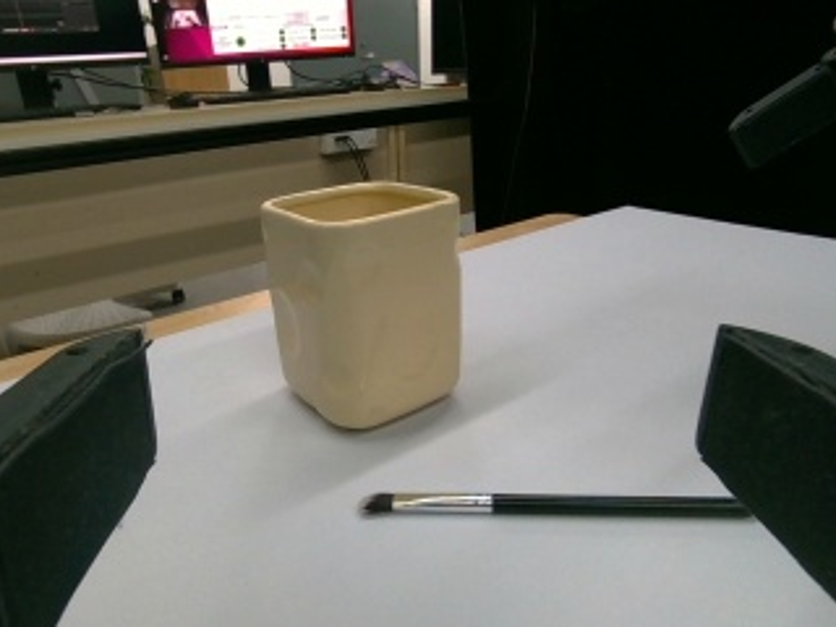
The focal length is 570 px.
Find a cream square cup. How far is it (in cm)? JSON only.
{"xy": [356, 239], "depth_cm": 24.2}
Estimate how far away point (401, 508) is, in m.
0.232
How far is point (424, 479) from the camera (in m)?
0.250
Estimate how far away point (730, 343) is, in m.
0.082
